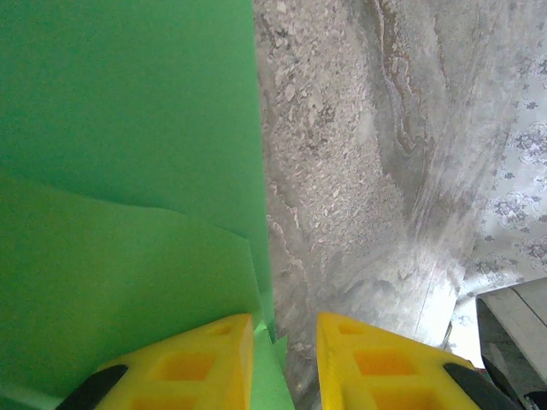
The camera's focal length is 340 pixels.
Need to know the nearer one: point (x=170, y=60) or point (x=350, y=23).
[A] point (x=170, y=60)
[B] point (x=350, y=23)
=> A
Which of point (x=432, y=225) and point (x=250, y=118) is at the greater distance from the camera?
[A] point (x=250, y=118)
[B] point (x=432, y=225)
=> B
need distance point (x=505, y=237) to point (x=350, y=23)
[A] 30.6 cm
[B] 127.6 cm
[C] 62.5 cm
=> C
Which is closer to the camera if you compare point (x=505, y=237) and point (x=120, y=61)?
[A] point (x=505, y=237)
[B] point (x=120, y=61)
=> B
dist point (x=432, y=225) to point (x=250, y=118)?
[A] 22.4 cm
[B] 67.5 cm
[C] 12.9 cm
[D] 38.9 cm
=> A
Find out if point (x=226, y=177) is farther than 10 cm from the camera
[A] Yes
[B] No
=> B
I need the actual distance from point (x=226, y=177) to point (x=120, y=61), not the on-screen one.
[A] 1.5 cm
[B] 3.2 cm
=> B
